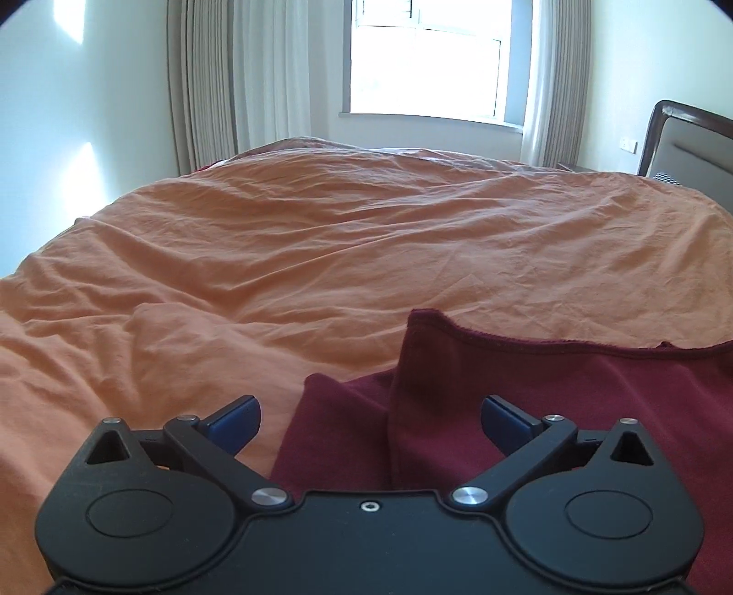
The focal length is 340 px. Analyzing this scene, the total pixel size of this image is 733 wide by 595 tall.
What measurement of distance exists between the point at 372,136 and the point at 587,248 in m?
2.314

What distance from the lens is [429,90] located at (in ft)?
8.452

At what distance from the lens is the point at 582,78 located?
70.37 inches

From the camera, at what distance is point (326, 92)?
7.029ft

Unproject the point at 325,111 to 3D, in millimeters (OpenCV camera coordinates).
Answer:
(-351, -1521, 2232)

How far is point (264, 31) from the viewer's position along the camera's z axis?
5.746 ft

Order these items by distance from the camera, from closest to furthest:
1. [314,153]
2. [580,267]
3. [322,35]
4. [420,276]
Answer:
1. [420,276]
2. [580,267]
3. [314,153]
4. [322,35]

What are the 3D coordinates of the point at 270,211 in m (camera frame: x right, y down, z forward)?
(-0.139, -0.143, 0.445)

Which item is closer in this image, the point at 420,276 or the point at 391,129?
the point at 420,276

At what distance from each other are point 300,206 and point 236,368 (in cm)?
29.2

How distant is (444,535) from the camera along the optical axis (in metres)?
0.050

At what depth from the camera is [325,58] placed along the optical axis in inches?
78.08

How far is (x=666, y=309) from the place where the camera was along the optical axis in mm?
313

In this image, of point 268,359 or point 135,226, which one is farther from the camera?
point 135,226

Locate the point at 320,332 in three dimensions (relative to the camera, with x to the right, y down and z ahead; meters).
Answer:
(-0.041, 0.014, 0.268)

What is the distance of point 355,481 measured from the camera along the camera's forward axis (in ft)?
0.491

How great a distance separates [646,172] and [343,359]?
6.487ft

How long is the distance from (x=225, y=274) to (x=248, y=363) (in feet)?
0.511

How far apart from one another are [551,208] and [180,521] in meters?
0.628

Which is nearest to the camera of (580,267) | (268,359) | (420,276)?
(268,359)

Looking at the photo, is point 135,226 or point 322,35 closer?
point 135,226

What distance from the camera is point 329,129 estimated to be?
231.1 cm

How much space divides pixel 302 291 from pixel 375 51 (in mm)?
3062
